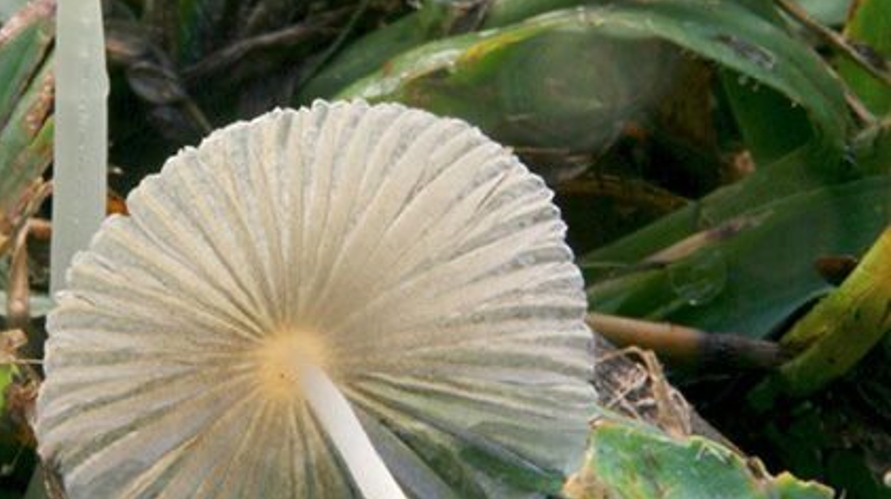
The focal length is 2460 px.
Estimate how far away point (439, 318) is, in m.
0.093
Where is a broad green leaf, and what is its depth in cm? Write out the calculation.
Pixel: (602, 66)
Edges: (348, 91), (813, 53)
Span in the image = √((813 − 348)² + (91 − 53)²) = 467 px
True span ≈ 2.1 cm
Distance = focal length × true span ÷ span in the image = 2460 × 2.1 ÷ 467 = 11.1 cm
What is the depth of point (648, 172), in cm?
12.0
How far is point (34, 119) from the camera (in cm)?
11.0
